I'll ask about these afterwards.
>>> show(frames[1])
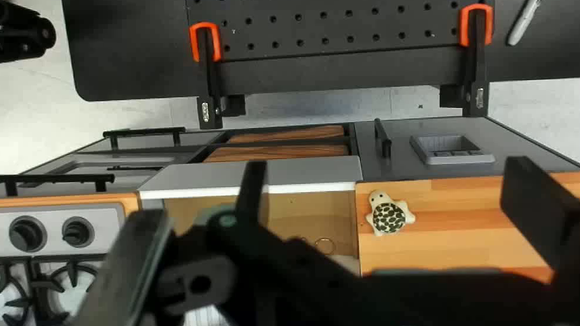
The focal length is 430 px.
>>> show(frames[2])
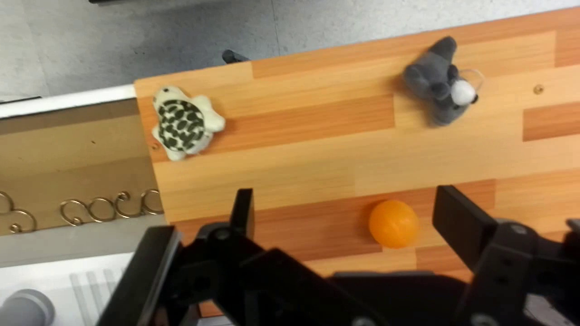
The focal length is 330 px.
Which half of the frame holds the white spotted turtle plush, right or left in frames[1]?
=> right
